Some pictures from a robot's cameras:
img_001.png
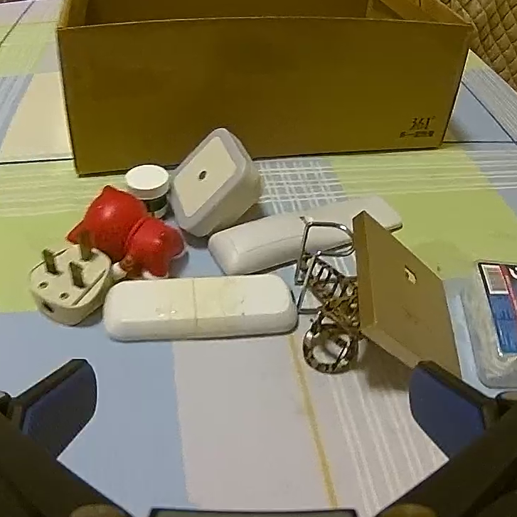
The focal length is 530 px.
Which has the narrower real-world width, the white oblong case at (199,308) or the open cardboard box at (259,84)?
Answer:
The white oblong case
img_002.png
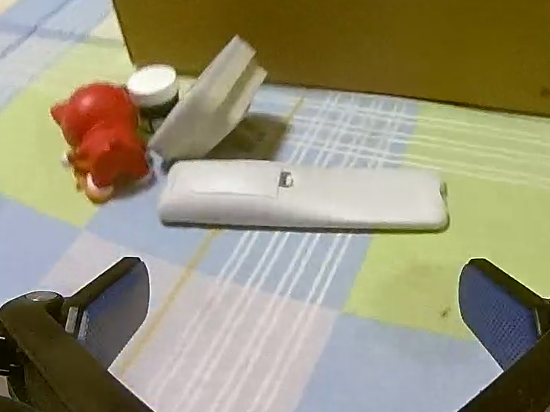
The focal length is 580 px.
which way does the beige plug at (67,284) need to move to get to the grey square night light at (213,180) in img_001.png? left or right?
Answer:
Right
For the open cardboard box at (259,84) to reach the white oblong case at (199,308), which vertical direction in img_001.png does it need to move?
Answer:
Down
